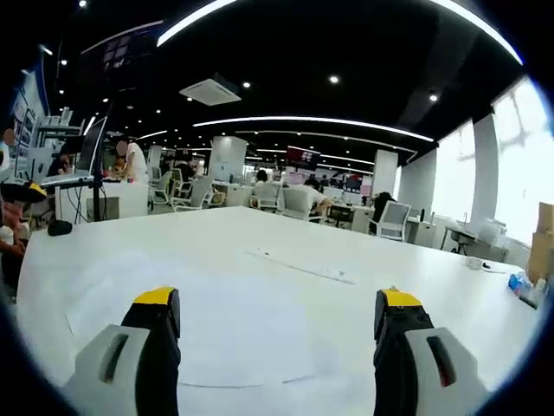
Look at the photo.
Straight-line distance, the point at (233, 226) to the point at (209, 302)? (in centimetres) Just the number.
46.2
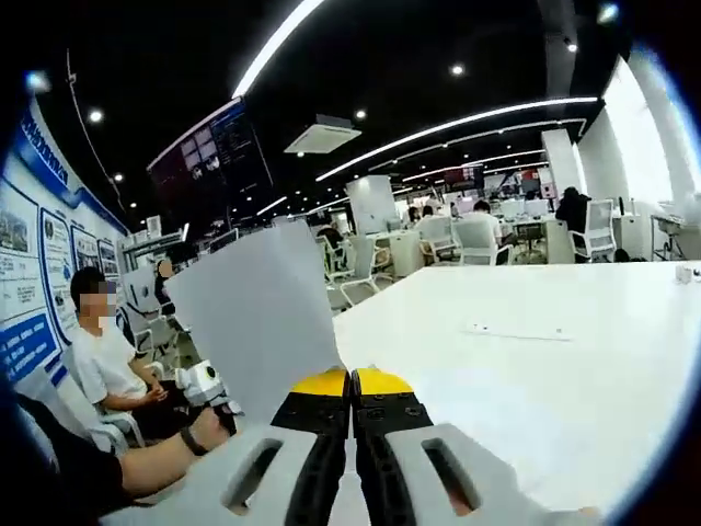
Straight-line distance, the point at (443, 349) to the point at (305, 150)? (in centimetres) Just the number.
370.5
